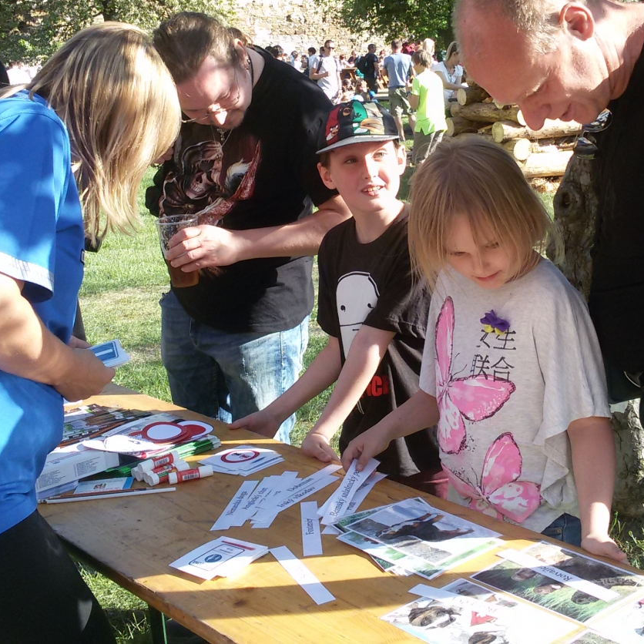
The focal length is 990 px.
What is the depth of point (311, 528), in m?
1.996
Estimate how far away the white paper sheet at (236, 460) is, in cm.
244.1
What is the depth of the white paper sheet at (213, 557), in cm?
190.4
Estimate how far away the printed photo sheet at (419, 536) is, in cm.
195.6
